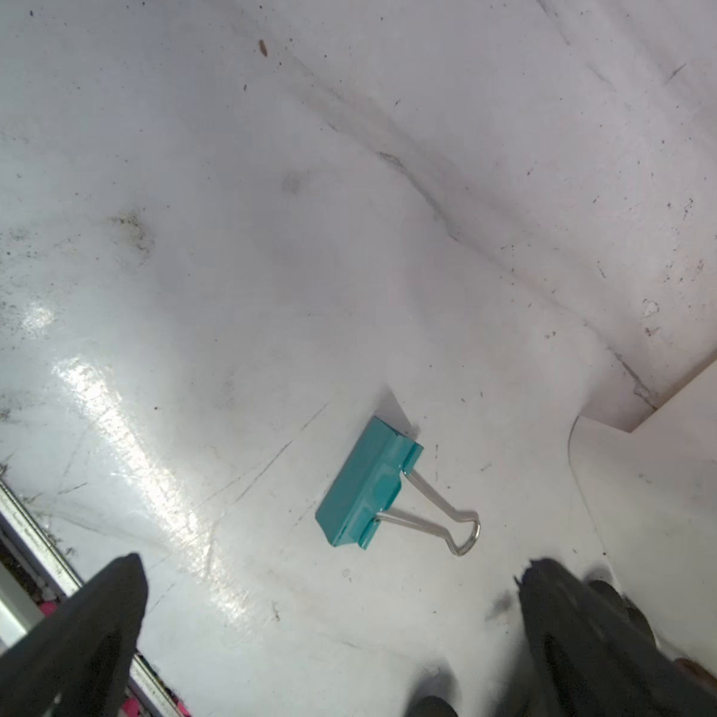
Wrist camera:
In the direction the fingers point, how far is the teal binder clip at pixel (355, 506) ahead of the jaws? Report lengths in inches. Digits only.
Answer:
2.4
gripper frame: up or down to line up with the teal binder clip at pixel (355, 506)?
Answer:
down
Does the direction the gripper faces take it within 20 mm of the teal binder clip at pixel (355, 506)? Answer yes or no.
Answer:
no
